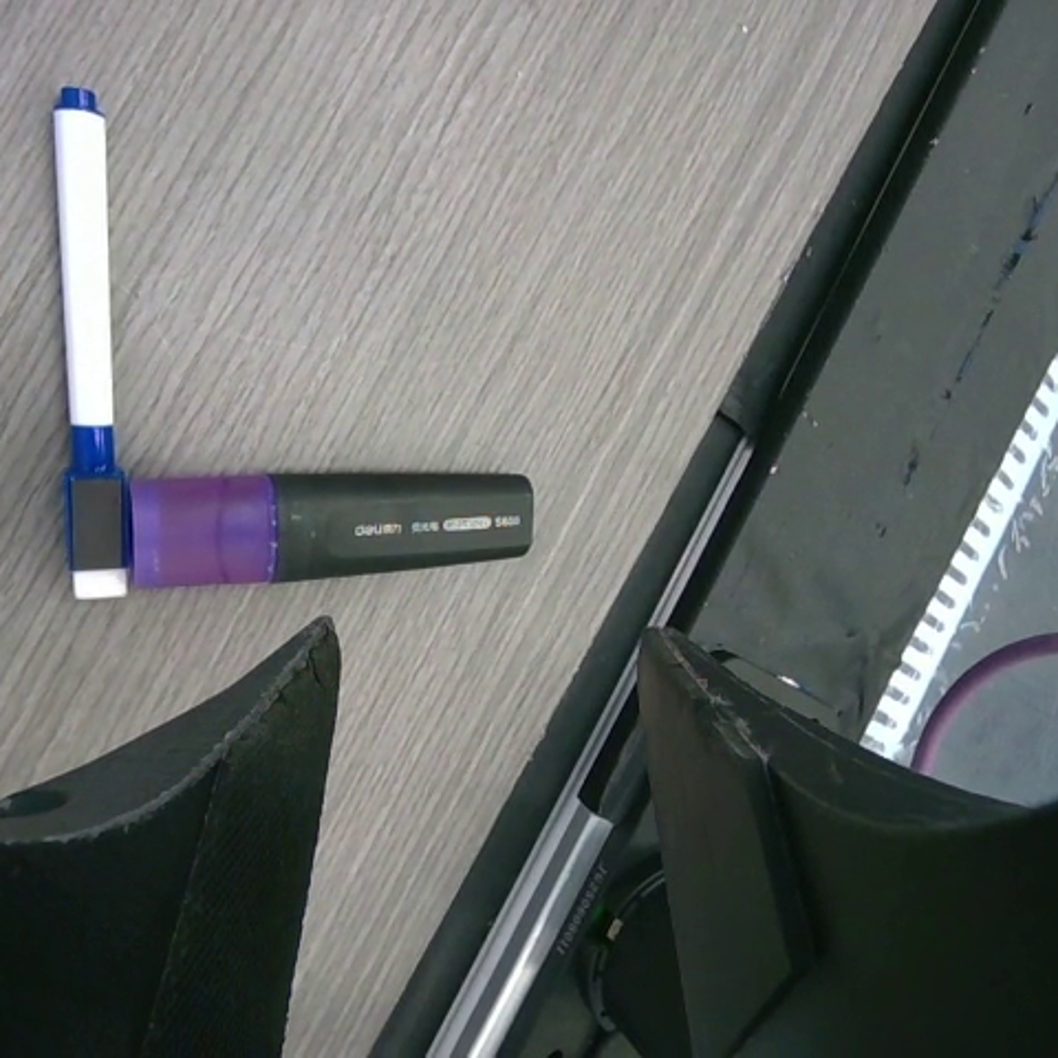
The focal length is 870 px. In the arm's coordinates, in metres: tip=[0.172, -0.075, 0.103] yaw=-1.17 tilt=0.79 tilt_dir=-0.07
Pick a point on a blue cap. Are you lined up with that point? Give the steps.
Blue cap: pixel (76, 98)
Going straight down, the gripper lands at: (367, 550)
Gap right in the image ≈ -0.058 m
Gap up in the image ≈ 0.103 m
Image right, in the arm's axes = (cos(yaw), sin(yaw)) = (cos(-1.17), sin(-1.17)) = (0.390, -0.921)
Image up, in the arm's axes = (-sin(yaw), cos(yaw)) = (0.921, 0.390)
Move = gap right × image right + gap up × image up = -0.058 × (0.390, -0.921) + 0.103 × (0.921, 0.390) = (0.072, 0.094) m
Goal = tip + move = (0.172, -0.075) + (0.072, 0.094) = (0.244, 0.019) m
Length of the move = √(0.072² + 0.094²) = 0.118 m
Lined up (within 0.02 m)? 0.118 ≥ 0.02, so no
